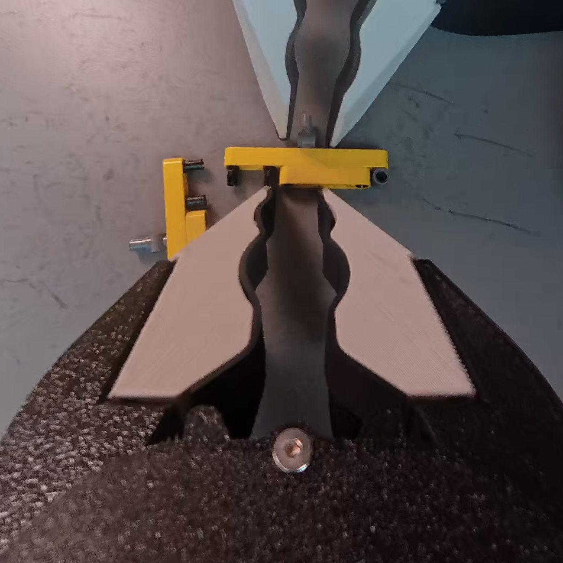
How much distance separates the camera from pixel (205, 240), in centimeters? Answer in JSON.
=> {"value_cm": 10.4}
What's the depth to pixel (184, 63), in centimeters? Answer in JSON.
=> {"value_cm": 15.2}
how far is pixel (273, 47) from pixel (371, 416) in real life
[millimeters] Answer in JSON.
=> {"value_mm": 116}
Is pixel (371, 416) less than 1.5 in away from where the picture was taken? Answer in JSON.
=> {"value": false}
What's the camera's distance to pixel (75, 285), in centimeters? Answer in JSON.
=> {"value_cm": 15.2}
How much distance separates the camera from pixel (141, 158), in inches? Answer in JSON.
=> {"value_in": 6.0}
